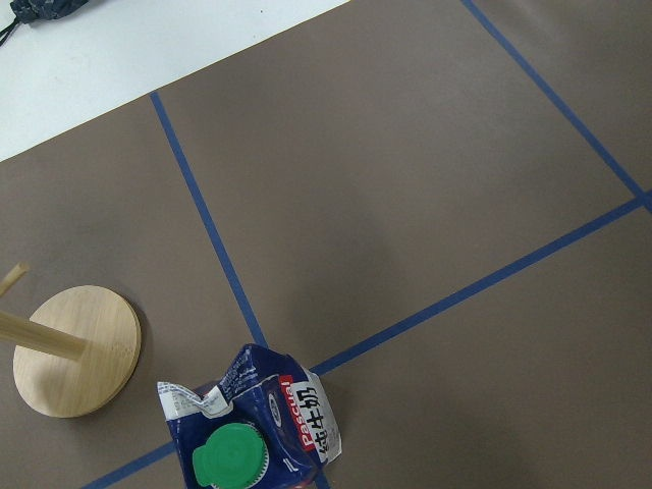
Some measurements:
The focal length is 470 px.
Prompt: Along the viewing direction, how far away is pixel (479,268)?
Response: The camera depth at pixel (479,268) is 460 millimeters.

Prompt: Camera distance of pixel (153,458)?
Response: Pixel (153,458) appears at a camera distance of 427 millimeters.

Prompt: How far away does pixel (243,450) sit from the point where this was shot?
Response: In this image, the depth of pixel (243,450) is roughly 238 millimeters.

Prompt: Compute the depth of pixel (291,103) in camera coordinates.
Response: Measured from the camera, pixel (291,103) is 558 millimeters away.

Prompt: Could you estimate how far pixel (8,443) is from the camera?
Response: Pixel (8,443) lies at roughly 445 millimeters from the camera.

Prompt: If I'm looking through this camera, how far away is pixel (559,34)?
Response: From the viewpoint of this photo, pixel (559,34) is 554 millimeters away.

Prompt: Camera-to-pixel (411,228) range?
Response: By my estimate, pixel (411,228) is 483 millimeters from the camera.

